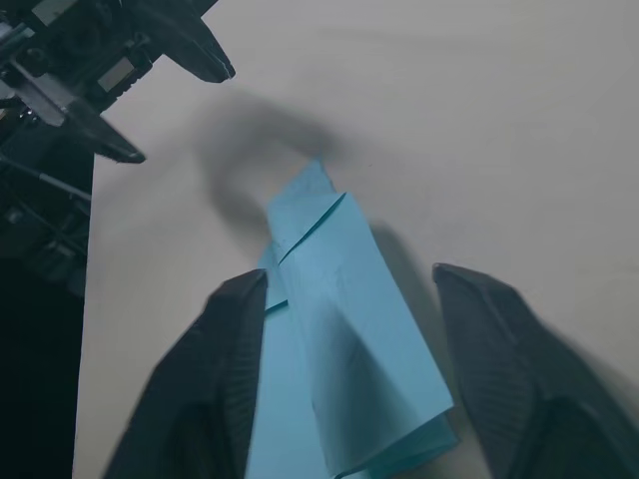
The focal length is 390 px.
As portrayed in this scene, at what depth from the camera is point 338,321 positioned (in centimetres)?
10.7

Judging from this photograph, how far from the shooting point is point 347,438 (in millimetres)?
90

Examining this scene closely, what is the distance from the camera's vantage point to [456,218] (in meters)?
0.131

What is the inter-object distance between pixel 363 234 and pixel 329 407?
48mm

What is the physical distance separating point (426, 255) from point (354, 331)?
0.042 meters

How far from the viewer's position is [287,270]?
126mm

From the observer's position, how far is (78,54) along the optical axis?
6.21 inches

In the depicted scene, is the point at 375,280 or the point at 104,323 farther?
the point at 104,323

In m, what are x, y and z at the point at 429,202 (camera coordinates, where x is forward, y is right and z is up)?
(0.141, 0.039, 0.012)

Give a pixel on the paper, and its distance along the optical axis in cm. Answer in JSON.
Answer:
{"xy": [349, 348], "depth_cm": 10.1}

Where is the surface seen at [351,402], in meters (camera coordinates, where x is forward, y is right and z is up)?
(0.093, 0.008, -0.040)

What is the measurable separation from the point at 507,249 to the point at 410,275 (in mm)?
30

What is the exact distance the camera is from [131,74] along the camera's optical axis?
0.173m

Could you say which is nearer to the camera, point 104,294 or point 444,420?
point 444,420

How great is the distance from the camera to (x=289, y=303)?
125 mm

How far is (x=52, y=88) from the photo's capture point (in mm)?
150

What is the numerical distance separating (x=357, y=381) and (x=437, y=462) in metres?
0.024

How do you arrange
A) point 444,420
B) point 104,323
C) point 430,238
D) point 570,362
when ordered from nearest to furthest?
point 570,362 < point 444,420 < point 430,238 < point 104,323
